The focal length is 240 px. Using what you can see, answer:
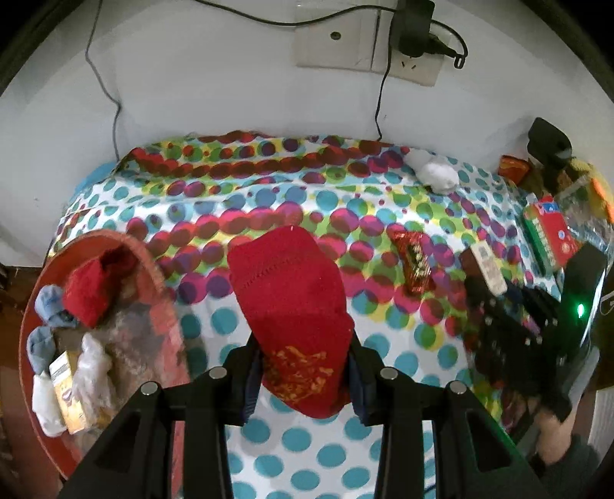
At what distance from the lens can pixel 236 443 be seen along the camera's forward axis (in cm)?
15.2

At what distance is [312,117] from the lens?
0.27 metres

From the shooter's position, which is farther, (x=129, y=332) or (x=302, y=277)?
(x=129, y=332)

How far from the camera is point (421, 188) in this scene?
26.6 centimetres

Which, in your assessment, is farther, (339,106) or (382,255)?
(339,106)

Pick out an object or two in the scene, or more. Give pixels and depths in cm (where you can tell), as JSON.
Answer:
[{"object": "small box", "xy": [67, 395]}, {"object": "red sock", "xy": [290, 299]}, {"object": "red basket", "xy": [153, 265], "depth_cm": 17.9}, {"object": "dotted cloth", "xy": [238, 180], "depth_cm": 27.0}]

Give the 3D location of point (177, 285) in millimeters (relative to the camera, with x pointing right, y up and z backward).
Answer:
(-125, -20, -213)

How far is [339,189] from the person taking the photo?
0.26 meters

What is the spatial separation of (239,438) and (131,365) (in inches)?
5.02

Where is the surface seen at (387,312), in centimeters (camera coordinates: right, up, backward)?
(7.8, -4.4, -20.3)

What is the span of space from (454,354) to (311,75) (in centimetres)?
33.9

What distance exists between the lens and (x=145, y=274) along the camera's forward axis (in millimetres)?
215

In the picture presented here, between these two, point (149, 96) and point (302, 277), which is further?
point (149, 96)

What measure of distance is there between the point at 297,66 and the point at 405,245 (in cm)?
23.4

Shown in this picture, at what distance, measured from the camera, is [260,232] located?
0.781 ft

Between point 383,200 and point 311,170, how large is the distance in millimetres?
95

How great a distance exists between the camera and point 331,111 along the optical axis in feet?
0.85

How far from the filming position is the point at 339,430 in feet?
0.52
